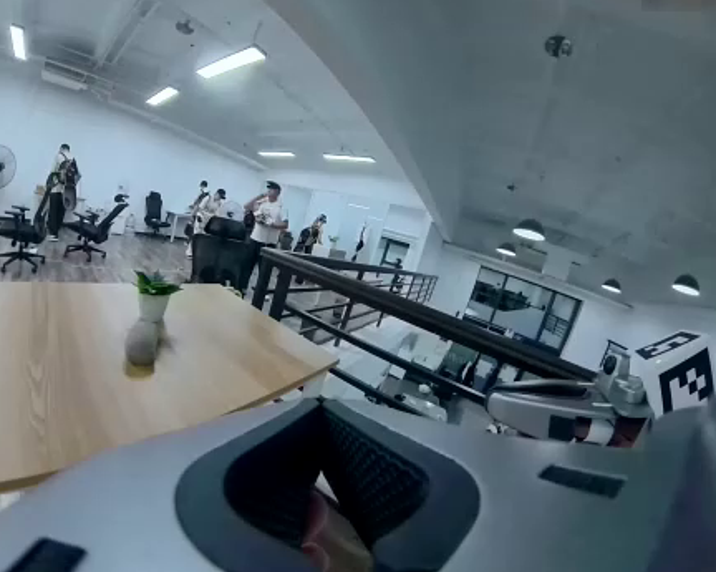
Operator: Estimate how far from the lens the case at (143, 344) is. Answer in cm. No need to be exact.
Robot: 46 centimeters
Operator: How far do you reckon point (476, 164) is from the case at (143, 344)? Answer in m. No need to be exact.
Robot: 4.64 meters
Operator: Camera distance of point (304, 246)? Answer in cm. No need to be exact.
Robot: 519 centimeters
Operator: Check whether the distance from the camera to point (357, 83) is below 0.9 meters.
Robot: no
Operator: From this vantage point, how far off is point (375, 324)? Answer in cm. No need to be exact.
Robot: 358 centimeters
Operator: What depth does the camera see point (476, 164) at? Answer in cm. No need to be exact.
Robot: 374 centimeters
